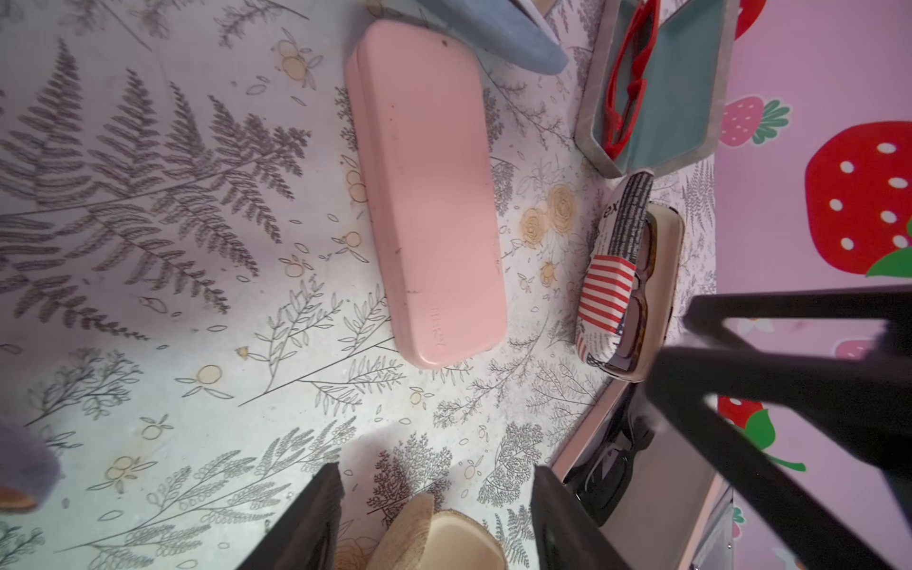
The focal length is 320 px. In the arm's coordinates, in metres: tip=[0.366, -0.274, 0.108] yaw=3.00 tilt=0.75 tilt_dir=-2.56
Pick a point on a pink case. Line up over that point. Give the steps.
Pink case: pixel (413, 81)
Spot straight below the gripper: (344, 393)
Gap right in the image ≈ 0.023 m
Gap up in the image ≈ 0.148 m
Image right, in the arm's axes = (cos(yaw), sin(yaw)) = (cos(3.00), sin(3.00)) = (-0.990, 0.141)
Image up, in the arm's axes = (-sin(yaw), cos(yaw)) = (-0.141, -0.990)
Move = gap right * image right + gap up * image up = 0.023 * (-0.990, 0.141) + 0.148 * (-0.141, -0.990) = (-0.044, -0.143) m
Target = tip + move = (0.366, -0.274) + (-0.044, -0.143) = (0.322, -0.417) m
Length of the move = sqrt((-0.044)^2 + (-0.143)^2) = 0.150 m
Lined up before the move (within 0.02 m)? 0.150 >= 0.02, so no
